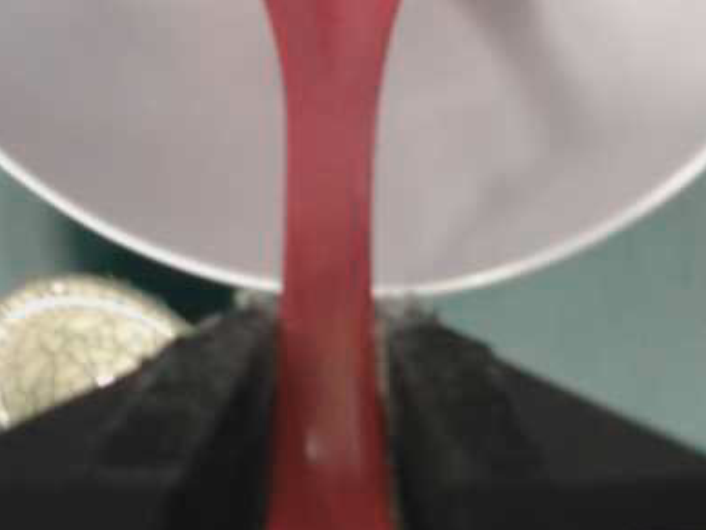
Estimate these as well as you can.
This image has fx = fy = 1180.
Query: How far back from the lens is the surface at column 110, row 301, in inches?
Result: 10.1 inches
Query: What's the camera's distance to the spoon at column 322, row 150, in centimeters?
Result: 16.0 centimeters
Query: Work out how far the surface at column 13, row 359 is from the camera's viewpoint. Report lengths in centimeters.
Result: 27.5 centimeters
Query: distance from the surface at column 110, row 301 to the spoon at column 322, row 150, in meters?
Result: 0.111 meters
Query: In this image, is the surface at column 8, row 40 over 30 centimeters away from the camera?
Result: No
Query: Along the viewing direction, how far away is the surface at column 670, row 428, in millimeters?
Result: 290 millimeters
